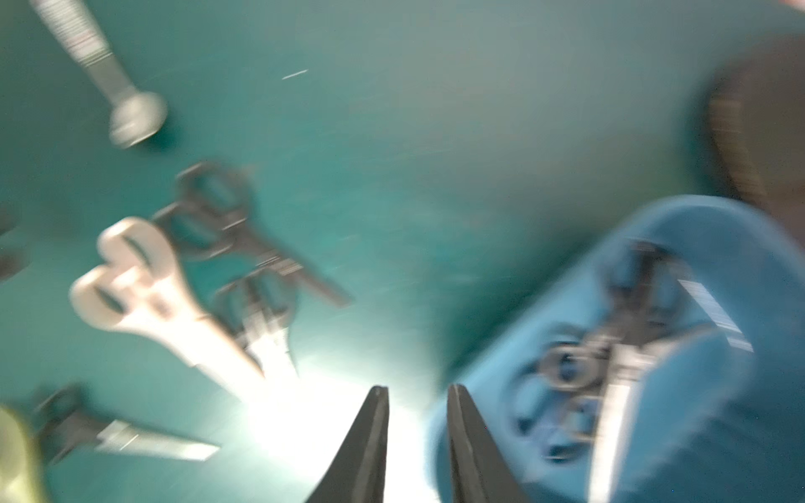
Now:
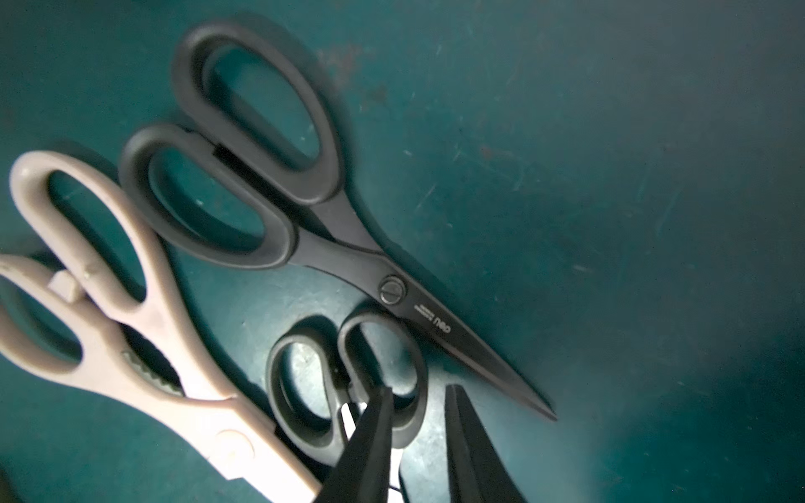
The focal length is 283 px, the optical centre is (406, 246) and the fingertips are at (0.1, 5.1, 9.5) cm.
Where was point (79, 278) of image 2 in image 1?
[131, 276]
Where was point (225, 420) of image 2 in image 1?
[197, 328]
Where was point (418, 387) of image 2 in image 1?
[288, 299]
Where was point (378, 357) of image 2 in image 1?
[269, 288]
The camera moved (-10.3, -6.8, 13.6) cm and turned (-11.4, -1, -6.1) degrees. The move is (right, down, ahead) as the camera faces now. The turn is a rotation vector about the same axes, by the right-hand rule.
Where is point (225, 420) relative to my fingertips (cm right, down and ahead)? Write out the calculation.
Same point in image 1: (197, 328)
Lens distortion: small
Corrected for the turn = (197, 328) rotated by (11.4, 1, 6.1) degrees = (206, 248)
Disparity in y = 248 - 420 = -172 px
Pixels from centre = 248 - 246 = 2 px
Depth = (focal length · move down - pixels from centre · move ahead) / disparity = (283 · (-6.8) - 2 · 13.6) / (-172) = (-1924.4 - 27.2) / (-172) = -1951.6 / (-172) = 11.3 cm
Right of the camera ≈ -7.3 cm
Down from the camera ≈ 6.5 cm
From the fingertips = (right, down, depth) - fingertips = (-7.3, 6.5, 11.3) - (0.1, 5.1, 9.5) = (-7.4, 1.4, 1.8) cm
Is that point where the fingertips would close? no
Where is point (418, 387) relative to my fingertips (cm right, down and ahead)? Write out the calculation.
Same point in image 1: (288, 299)
Lens distortion: small
Corrected for the turn = (288, 299) rotated by (11.4, 1, 6.1) degrees = (293, 230)
Disparity in y = 230 - 387 = -157 px
Pixels from centre = 230 - 246 = -16 px
Depth = (focal length · move down - pixels from centre · move ahead) / disparity = (283 · (-6.8) - (-16) · 13.6) / (-157) = (-1924.4 - (-217.6)) / (-157) = -1706.8 / (-157) = 10.9 cm
Right of the camera ≈ 0.4 cm
Down from the camera ≈ 5.0 cm
From the fingertips = (right, down, depth) - fingertips = (0.4, 5.0, 10.9) - (0.1, 5.1, 9.5) = (0.3, -0.1, 1.4) cm
Is that point where the fingertips would close? maybe
